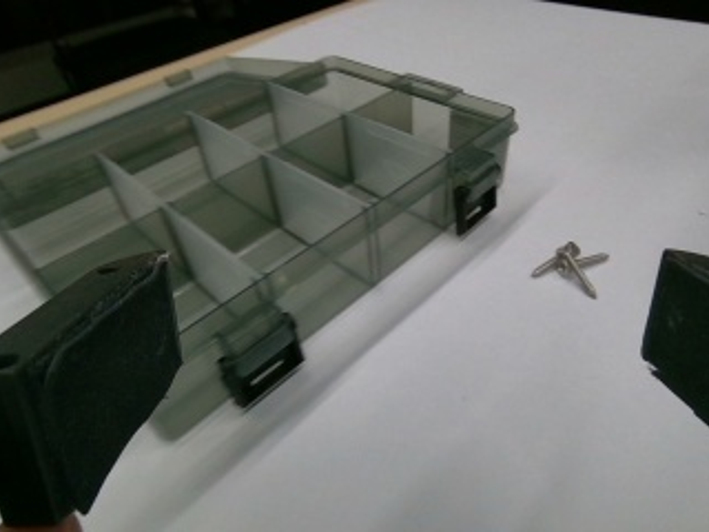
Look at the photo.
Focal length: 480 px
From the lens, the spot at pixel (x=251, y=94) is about twenty-seven centimetres away.
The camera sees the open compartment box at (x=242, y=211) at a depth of twenty-two centimetres.
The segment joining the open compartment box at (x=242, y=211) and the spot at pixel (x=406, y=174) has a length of eight centimetres.
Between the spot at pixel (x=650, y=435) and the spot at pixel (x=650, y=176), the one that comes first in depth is the spot at pixel (x=650, y=435).
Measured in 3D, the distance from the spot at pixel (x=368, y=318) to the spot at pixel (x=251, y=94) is fifteen centimetres.
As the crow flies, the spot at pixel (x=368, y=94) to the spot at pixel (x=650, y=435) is twenty-two centimetres.
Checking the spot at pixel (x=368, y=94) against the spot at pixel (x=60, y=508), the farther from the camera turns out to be the spot at pixel (x=368, y=94).
